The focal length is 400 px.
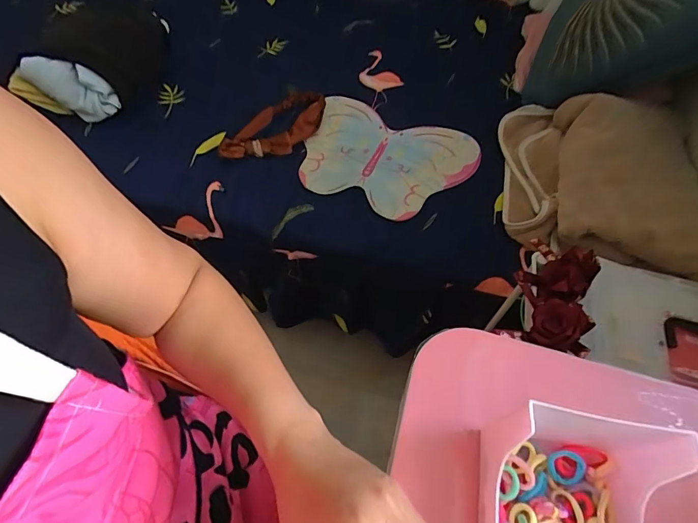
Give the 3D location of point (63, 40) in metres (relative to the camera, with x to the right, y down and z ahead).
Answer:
(-0.880, -0.680, 1.228)

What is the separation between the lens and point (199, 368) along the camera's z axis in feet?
1.053

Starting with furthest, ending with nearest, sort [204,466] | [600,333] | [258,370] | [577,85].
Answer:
[577,85], [600,333], [204,466], [258,370]

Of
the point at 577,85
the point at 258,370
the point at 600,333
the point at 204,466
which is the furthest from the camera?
the point at 577,85

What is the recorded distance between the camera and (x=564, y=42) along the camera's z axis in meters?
0.767

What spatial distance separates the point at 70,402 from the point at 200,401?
0.927 feet

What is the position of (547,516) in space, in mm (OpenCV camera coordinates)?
(127, 163, 255)

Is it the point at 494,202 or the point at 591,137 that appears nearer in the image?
the point at 591,137

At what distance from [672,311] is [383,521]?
46.9cm

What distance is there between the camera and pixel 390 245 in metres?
0.727

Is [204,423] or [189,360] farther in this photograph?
[204,423]

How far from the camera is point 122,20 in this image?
4.388 ft

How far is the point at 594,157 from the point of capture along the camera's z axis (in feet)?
2.155

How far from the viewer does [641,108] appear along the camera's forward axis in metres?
0.730

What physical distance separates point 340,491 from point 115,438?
131mm

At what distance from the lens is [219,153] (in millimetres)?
813

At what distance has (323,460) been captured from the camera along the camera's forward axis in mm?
259

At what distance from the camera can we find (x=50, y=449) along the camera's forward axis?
0.178m

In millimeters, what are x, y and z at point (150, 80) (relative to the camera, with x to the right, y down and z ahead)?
(-680, -623, 1368)

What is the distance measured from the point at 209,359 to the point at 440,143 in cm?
67.8

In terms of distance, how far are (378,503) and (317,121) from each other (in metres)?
0.792

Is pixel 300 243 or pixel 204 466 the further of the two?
pixel 300 243

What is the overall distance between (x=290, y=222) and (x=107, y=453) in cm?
57.1
